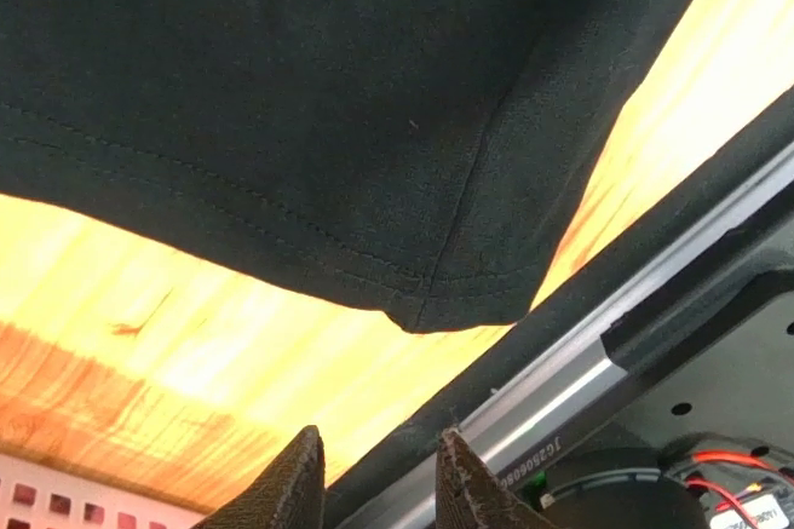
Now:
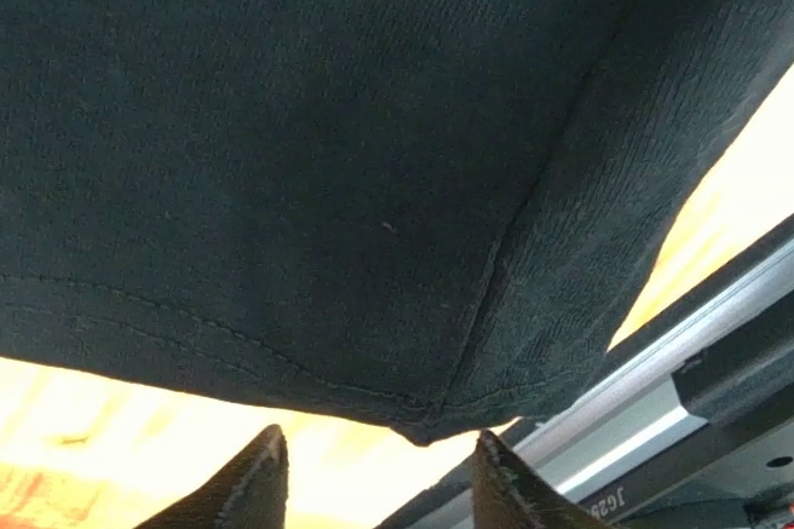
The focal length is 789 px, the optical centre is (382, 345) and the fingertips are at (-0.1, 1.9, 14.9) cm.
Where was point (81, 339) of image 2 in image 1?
[175, 213]
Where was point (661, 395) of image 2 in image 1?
[592, 351]
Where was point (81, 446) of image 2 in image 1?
[132, 337]
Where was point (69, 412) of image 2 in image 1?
[134, 298]
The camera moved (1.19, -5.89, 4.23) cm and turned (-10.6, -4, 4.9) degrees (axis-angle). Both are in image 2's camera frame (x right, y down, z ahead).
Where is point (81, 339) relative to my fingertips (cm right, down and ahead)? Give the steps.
Same point in image 1: (175, 213)
Lens distortion: small
With the camera's turn undone = (175, 213) rotated by (10.6, 4, -4.9) degrees = (208, 77)
Disparity in y = 77 − 339 = -262 px
Pixels from centre = 77 − 345 = -268 px
Depth = (focal length × move down − pixels from centre × move ahead) ÷ disparity = (789 × (-5.89) − (-268) × 4.23) ÷ (-262) = (-4647.21 − (-1133.64)) ÷ (-262) = -3513.57 ÷ (-262) = 13.4 cm
Right of the camera = (x − centre x) × depth ÷ focal length = (81 − 382) × 13.4 ÷ 789 = -5.1 cm
Down from the camera = (y − centre y) × depth ÷ focal length = (339 − 345) × 13.4 ÷ 789 = -0.1 cm
From the fingertips = (right, down, depth) − fingertips = (-5.1, -0.1, 13.4) − (-0.1, 1.9, 14.9) = (-5.0, -2.0, -1.5) cm
Between the fingers? no
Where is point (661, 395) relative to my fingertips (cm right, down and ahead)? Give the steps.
Same point in image 1: (592, 351)
Lens distortion: small
With the camera's turn undone = (592, 351) rotated by (10.6, 4, -4.9) degrees = (650, 181)
Disparity in y = 181 − 395 = -214 px
Pixels from centre = 181 − 345 = -164 px
Depth = (focal length × move down − pixels from centre × move ahead) ÷ disparity = (789 × (-5.89) − (-164) × 4.23) ÷ (-214) = (-4647.21 − (-693.72)) ÷ (-214) = -3953.49 ÷ (-214) = 18.5 cm
Right of the camera = (x − centre x) × depth ÷ focal length = (661 − 382) × 18.5 ÷ 789 = 6.5 cm
Down from the camera = (y − centre y) × depth ÷ focal length = (395 − 345) × 18.5 ÷ 789 = 1.2 cm
From the fingertips = (right, down, depth) − fingertips = (6.5, 1.2, 18.5) − (-0.1, 1.9, 14.9) = (6.6, -0.7, 3.6) cm
Between the fingers? no
